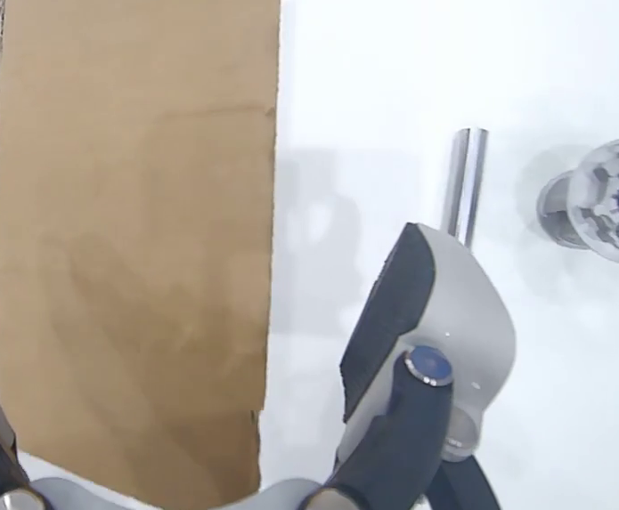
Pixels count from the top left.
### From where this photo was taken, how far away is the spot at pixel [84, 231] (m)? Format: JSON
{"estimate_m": 0.142}

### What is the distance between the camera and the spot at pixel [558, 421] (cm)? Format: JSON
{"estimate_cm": 29.7}

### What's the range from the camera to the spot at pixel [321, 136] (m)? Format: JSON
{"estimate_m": 0.301}

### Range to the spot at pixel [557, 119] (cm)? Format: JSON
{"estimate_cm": 28.6}

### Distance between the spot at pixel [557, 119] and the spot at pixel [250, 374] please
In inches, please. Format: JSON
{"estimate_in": 9.9}

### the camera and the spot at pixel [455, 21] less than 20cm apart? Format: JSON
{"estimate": false}

